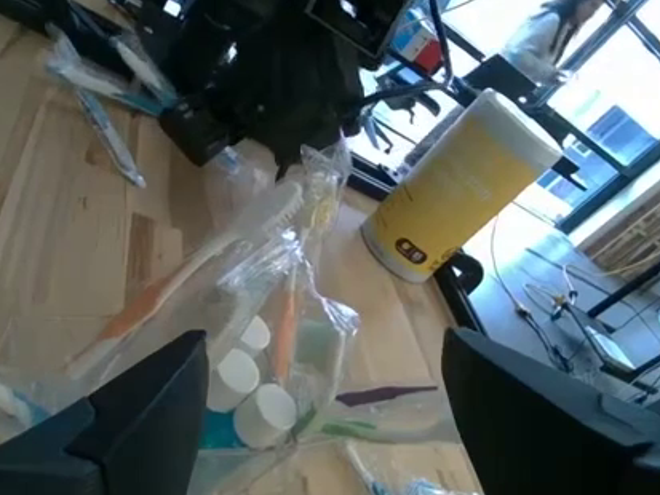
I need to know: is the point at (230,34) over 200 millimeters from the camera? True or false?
true
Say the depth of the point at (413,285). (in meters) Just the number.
0.625
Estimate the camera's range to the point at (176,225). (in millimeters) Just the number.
421
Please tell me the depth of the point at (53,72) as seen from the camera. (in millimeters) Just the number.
456
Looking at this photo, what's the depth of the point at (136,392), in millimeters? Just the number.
72
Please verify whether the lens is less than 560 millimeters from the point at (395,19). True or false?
true
